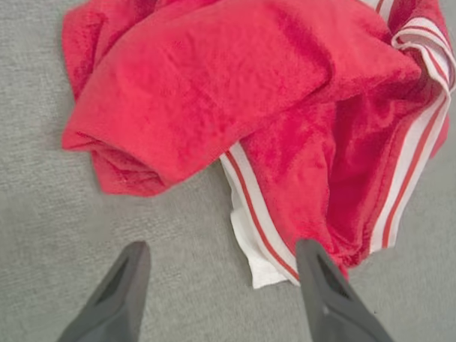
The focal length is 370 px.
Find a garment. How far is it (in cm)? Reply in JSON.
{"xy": [268, 70], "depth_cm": 17.3}
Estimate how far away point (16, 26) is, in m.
0.198
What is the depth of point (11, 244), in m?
0.177
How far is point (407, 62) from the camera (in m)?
0.200
